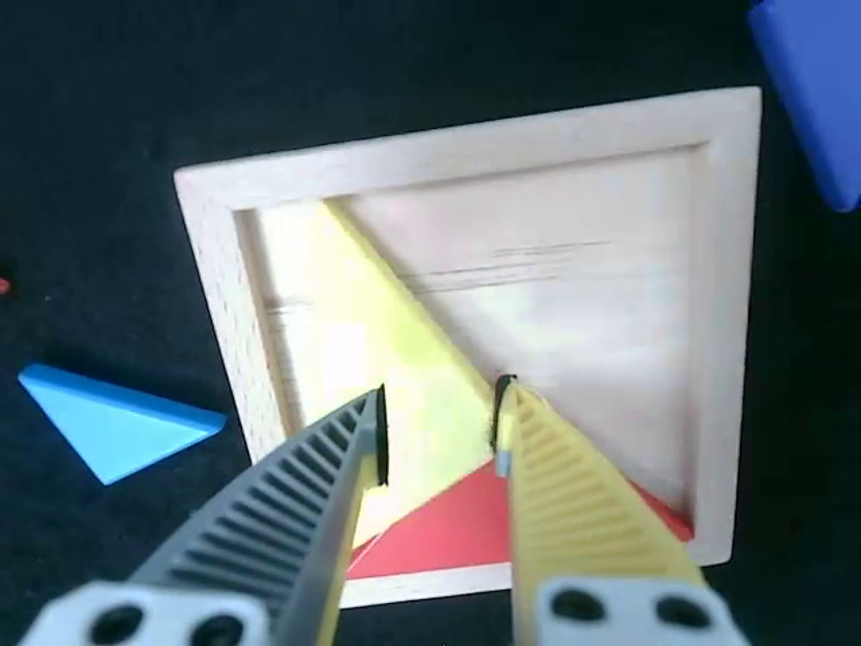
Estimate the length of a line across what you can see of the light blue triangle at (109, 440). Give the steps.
Real size ~ 2.5 cm
Edge pixels: (99, 479), (125, 387)
Apparent size = sqrt((125 - 99)**2 + (479 - 387)**2) = 96 px
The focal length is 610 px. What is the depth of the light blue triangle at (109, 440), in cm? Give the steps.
Depth = focal length * real size / apparent size = 610 * 2.5 / 96 = 15.9 cm
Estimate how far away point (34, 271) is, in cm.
13.9
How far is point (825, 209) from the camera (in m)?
0.130
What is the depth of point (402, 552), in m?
0.161
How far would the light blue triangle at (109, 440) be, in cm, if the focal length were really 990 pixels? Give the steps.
Depth = focal length * real size / apparent size = 990 * 2.5 / 96 = 25.8 cm
